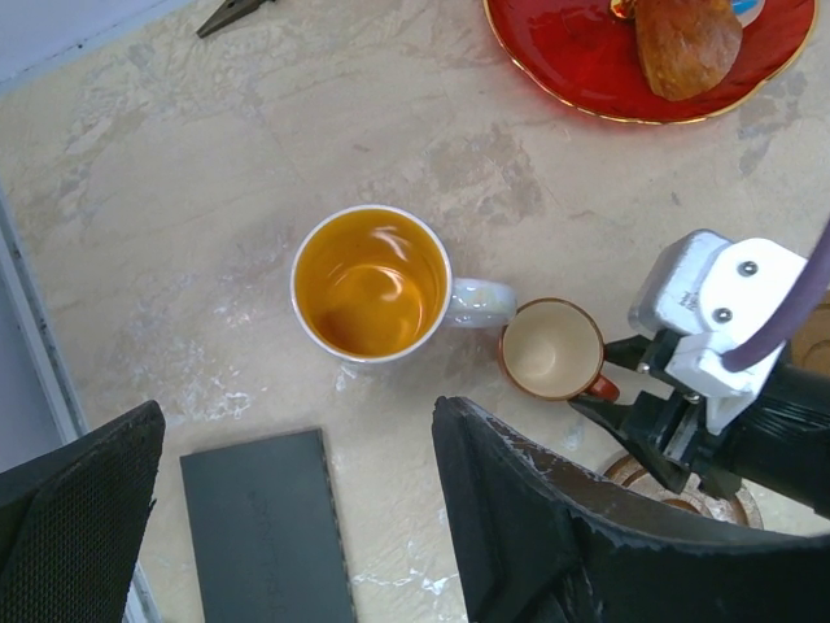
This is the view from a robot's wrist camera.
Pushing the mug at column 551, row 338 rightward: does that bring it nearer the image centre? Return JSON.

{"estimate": "no"}

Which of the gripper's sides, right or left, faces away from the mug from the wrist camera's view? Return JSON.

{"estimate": "left"}

